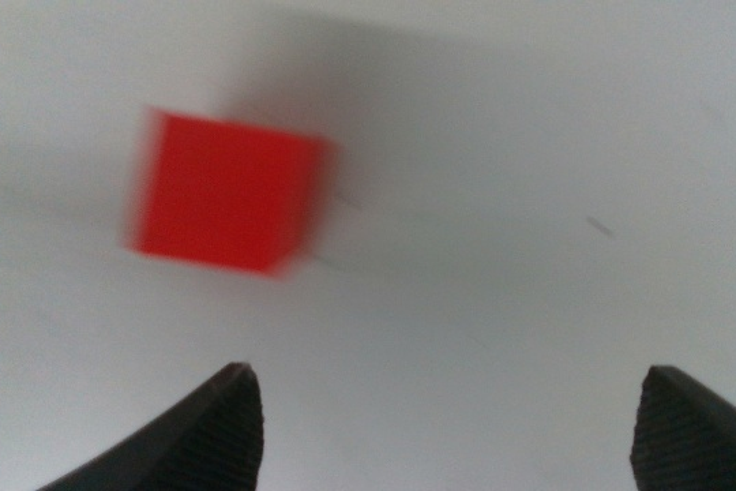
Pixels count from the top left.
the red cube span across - 4.4 cm
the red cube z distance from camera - 19.2 cm
